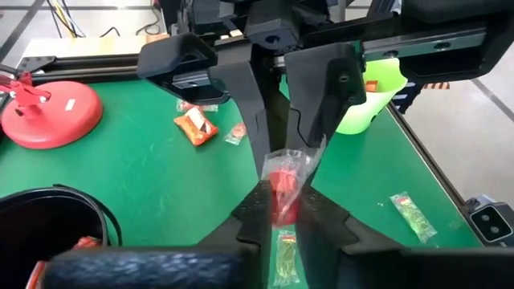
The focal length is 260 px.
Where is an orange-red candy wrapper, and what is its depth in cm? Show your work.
Pixel: (198, 128)
Edges: (186, 133), (206, 117)
Apparent size = sqrt((206 - 186)**2 + (133 - 117)**2) = 26 px
True size ~ 4.6 cm
Distance = focal length * true size / apparent size = 260 * 4.6 / 26 = 46.0 cm
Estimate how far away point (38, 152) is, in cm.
42.1
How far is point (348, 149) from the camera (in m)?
0.47
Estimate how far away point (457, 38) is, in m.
0.11
